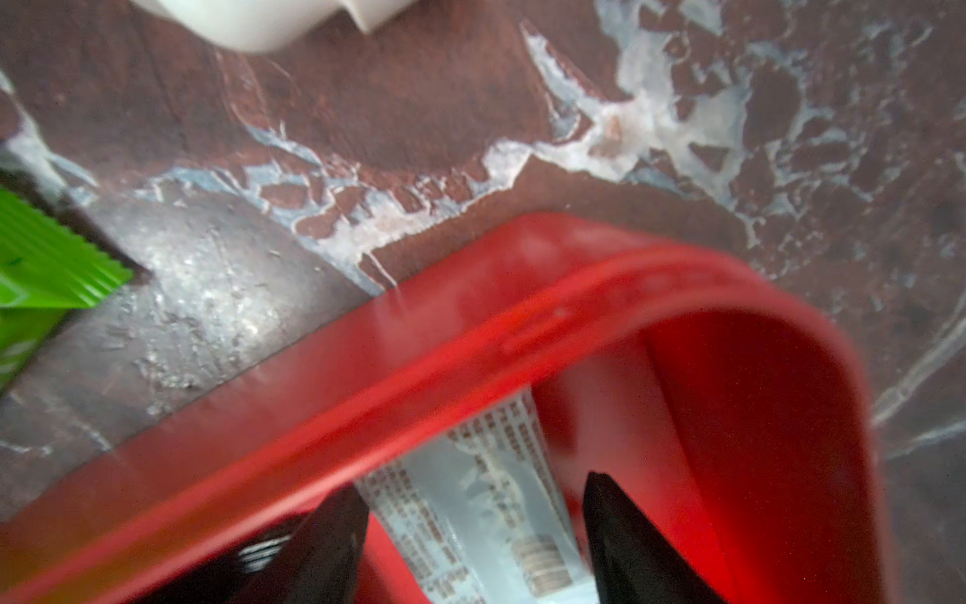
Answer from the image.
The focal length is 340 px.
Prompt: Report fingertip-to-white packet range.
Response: 1.0cm

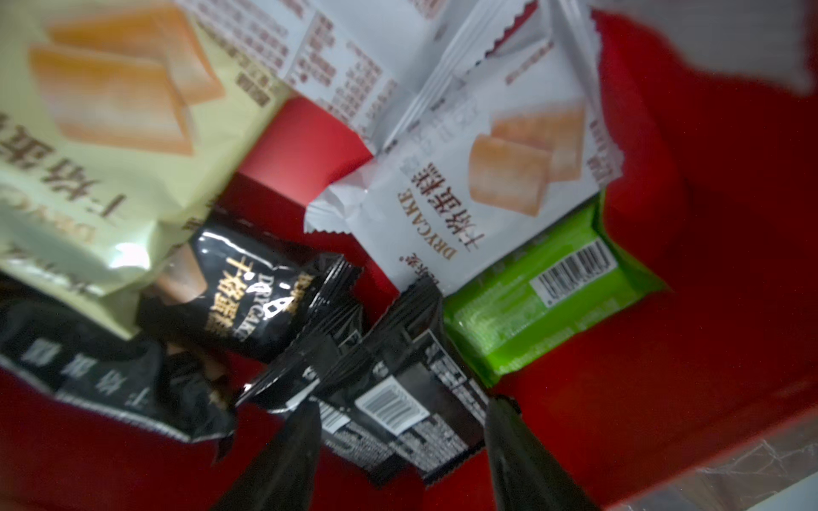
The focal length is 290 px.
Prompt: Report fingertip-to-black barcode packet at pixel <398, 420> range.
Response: 0.9cm

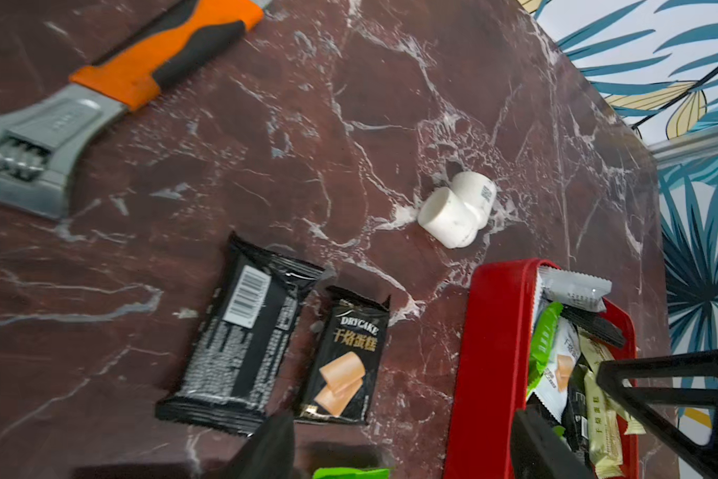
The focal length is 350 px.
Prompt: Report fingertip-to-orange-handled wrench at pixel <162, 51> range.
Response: 19.2cm

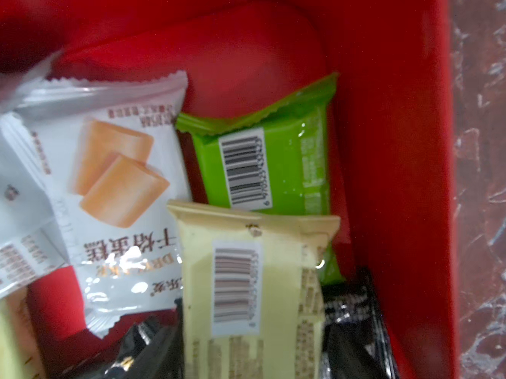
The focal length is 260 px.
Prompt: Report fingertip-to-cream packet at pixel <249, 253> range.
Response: 3.8cm

